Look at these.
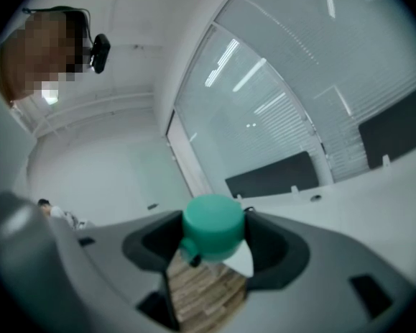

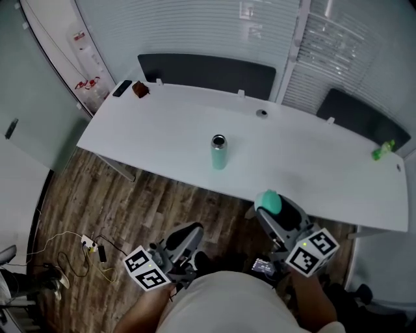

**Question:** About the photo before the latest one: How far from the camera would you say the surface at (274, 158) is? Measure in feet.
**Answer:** 2.3 feet

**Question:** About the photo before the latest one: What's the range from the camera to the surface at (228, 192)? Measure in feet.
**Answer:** 4.1 feet

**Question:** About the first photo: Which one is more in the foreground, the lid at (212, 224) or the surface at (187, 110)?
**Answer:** the lid at (212, 224)

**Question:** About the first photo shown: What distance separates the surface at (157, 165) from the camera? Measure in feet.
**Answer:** 7.2 feet

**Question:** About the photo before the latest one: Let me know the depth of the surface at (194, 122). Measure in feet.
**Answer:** 4.3 feet

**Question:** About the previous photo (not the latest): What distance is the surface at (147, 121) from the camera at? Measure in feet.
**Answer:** 8.0 feet

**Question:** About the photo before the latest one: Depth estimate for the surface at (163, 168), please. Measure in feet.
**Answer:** 7.3 feet

